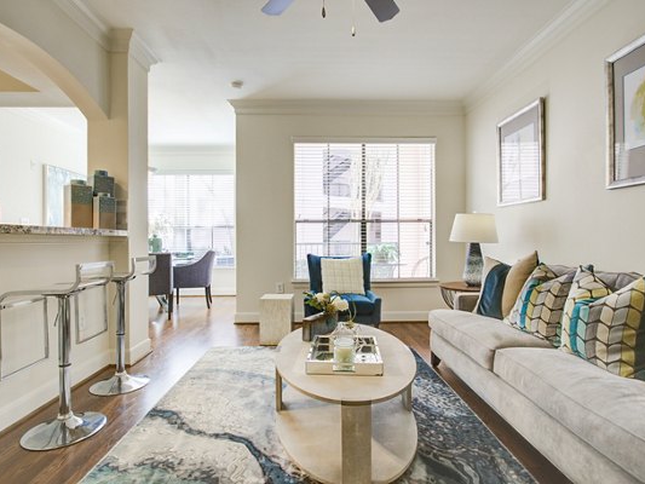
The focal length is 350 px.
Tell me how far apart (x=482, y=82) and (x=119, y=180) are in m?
3.73

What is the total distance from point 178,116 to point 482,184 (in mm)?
4045

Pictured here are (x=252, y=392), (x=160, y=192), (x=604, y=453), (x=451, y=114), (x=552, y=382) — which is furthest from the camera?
(x=160, y=192)

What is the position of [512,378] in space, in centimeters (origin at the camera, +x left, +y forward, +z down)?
(-96, 179, 69)

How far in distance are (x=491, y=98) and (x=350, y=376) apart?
3.49m

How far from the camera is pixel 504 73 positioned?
3.48 meters

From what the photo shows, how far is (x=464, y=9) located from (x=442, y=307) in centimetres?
316

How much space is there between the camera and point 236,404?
2185mm

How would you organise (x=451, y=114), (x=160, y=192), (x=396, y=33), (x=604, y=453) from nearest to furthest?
(x=604, y=453) < (x=396, y=33) < (x=451, y=114) < (x=160, y=192)

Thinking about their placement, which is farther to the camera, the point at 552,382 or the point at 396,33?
the point at 396,33

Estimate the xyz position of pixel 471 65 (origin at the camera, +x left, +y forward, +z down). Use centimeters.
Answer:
(-145, 346, -172)

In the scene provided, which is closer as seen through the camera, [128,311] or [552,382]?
[552,382]

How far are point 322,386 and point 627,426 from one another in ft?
3.48

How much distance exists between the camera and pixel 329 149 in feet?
14.5

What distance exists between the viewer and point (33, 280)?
2.12 meters

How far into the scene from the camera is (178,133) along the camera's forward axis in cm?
565

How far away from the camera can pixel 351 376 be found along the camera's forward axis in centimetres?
161

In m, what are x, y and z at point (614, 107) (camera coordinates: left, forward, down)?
(-1.83, 2.23, -0.85)

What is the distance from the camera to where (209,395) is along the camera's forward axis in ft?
7.62

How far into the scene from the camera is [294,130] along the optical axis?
170 inches

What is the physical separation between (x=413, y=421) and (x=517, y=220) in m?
2.30

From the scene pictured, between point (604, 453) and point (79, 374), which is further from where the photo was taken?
point (79, 374)

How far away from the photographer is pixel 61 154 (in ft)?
17.1
